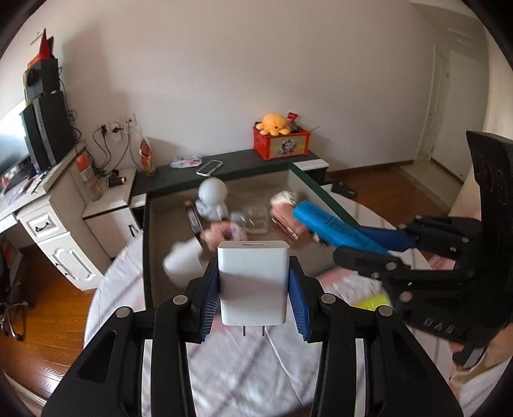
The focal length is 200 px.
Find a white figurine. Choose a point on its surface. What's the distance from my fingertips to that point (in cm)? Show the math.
Where the fingertips would meet: at (251, 262), depth ~ 13.1 cm
White figurine: at (212, 191), depth ~ 29.3 cm
Forward = object depth - fingertip depth = 29.3 - 13.1 = 16.2 cm
Right of the fingertips ~ -5.8 cm
Down from the fingertips ~ -6.4 cm
Distance = sqrt(forward**2 + right**2 + down**2) = sqrt(16.2**2 + (-5.8)**2 + (-6.4)**2) = 18.4 cm
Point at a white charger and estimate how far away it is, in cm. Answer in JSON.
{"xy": [253, 268], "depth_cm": 10.1}
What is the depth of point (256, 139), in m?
1.227
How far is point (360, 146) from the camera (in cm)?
169.6
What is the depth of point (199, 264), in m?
0.217
